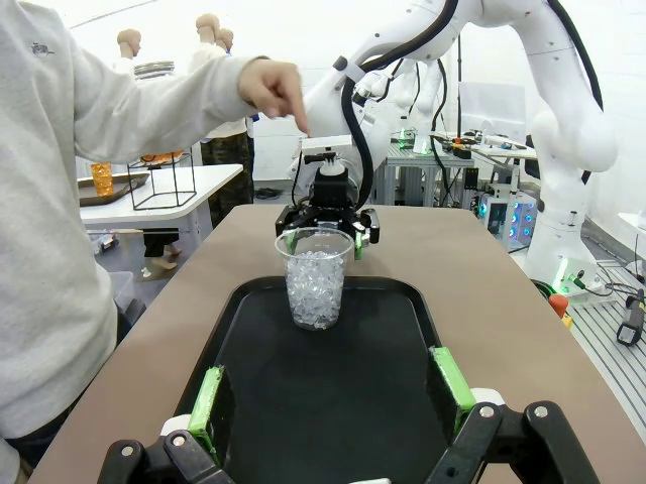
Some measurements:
Tell me the distance from the viewpoint to the spot at pixel (356,388).

355 mm

Checking: how far is the spot at pixel (96,469) from my camera right now?

241 mm

Taking depth into account, what's the distance between the spot at pixel (453,299) and the spot at pixel (367,229)?

163 mm

So how far away from us is the spot at pixel (482,101) in this picture?

2296 mm

Need the closer of the spot at pixel (496,202) and the spot at pixel (453,299) to the camera.

the spot at pixel (453,299)

Identify the one closer to the camera: the spot at pixel (367,229) or the spot at pixel (409,121).

the spot at pixel (367,229)

I want to know how far the spot at pixel (96,469) is from the spot at pixel (356,388).

270 mm

Estimate the true distance between the spot at pixel (409,121) and the spot at pixel (482,101).

827 mm

